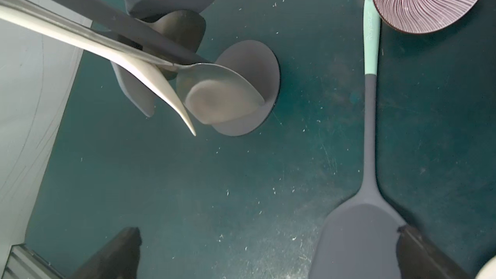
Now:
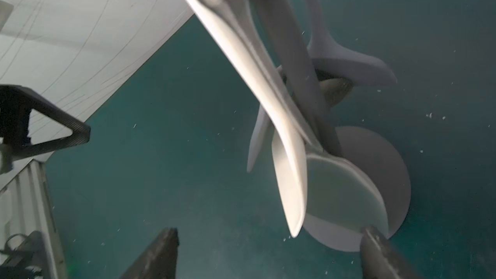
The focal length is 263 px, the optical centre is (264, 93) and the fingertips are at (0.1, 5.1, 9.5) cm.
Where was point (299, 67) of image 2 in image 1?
[99, 13]
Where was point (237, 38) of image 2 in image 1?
[7, 8]
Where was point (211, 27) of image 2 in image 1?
out of view
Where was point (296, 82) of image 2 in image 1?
[109, 25]
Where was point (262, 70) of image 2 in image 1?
[54, 23]
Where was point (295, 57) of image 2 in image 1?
[87, 7]
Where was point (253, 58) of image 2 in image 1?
[36, 17]
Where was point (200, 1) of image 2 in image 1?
out of view
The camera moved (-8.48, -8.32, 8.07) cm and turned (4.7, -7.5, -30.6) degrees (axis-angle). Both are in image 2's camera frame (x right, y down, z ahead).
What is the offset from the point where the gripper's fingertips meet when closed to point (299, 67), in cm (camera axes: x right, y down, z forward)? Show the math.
Same point in image 1: (99, 13)
Lens distortion: small
Without the rotation = (99, 13) rotated by (-4.7, 7.5, 30.6) degrees = (198, -19)
Parallax in x = 198 - 299 = -101 px
Pixels from centre = 198 - 264 = -66 px
Depth = (focal length * move right - pixels from centre * move ahead) / parallax = (263 * (-8.48) - (-66) * 8.07) / (-101) = (-2230.24 - (-532.62)) / (-101) = -1697.62 / (-101) = 16.8 cm
Right of the camera ~ 2.2 cm
Down from the camera ~ -1.5 cm
From the fingertips = (right, down, depth) - fingertips = (2.2, -1.5, 16.8) - (0.1, 5.1, 9.5) = (2.1, -6.6, 7.3) cm
Between the fingers? no
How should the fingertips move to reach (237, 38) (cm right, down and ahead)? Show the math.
Same point in image 1: (7, 8)
Lens distortion: small
Without the rotation = (7, 8) rotated by (-4.7, 7.5, 30.6) degrees = (134, -58)
Parallax in x = 134 - 237 = -103 px
Pixels from centre = 134 - 264 = -130 px
Depth = (focal length * move right - pixels from centre * move ahead) / parallax = (263 * (-8.48) - (-130) * 8.07) / (-103) = (-2230.24 - (-1049.1)) / (-103) = -1181.14 / (-103) = 11.5 cm
Right of the camera ~ -1.2 cm
Down from the camera ~ -2.2 cm
From the fingertips = (right, down, depth) - fingertips = (-1.2, -2.2, 11.5) - (0.1, 5.1, 9.5) = (-1.3, -7.3, 2.0) cm
Between the fingers? no
